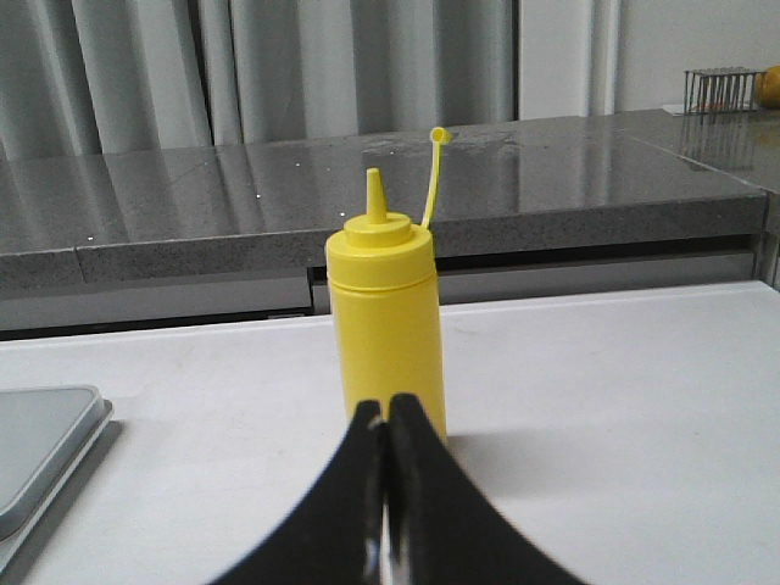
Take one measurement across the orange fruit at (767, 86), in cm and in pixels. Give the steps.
Real span ≈ 6.1 cm
Edge pixels: (767, 70), (767, 107)
Span in the image = 107 − 70 = 37 px
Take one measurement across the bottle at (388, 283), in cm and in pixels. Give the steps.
Real span ≈ 6.1 cm
Edge pixels: (327, 282), (437, 284)
Span in the image = √((437 − 327)² + (284 − 282)²) = 110 px
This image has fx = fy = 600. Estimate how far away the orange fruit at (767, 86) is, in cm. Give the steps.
Depth = focal length × real span ÷ span in the image = 600 × 6.1 ÷ 37 = 98.9 cm
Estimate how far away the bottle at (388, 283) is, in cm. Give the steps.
Depth = focal length × real span ÷ span in the image = 600 × 6.1 ÷ 110 = 33.3 cm
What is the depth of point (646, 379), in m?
0.47
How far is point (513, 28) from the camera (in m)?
1.12
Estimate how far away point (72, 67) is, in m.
1.13
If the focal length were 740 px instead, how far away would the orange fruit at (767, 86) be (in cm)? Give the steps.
Depth = focal length × real span ÷ span in the image = 740 × 6.1 ÷ 37 = 122.0 cm
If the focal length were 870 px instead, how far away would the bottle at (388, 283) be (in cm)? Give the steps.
Depth = focal length × real span ÷ span in the image = 870 × 6.1 ÷ 110 = 48.2 cm
